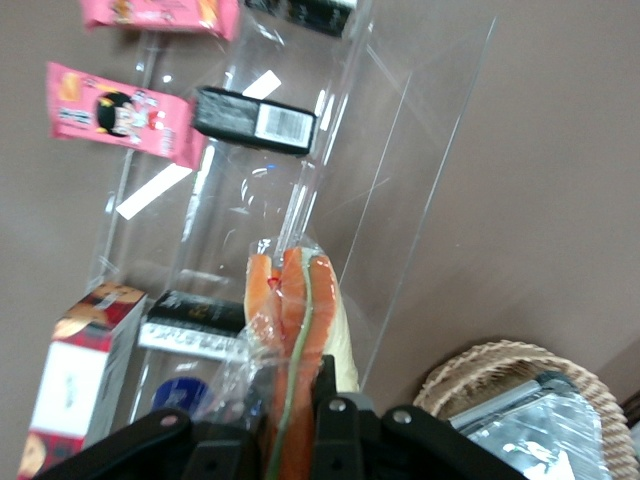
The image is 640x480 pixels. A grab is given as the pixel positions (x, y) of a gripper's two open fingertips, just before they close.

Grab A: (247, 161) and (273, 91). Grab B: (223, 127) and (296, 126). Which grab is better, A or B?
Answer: A

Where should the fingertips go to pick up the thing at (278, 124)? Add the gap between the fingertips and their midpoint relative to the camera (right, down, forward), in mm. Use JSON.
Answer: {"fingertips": [[251, 163], [266, 87]], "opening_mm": 52, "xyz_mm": [-44, -78, 262]}

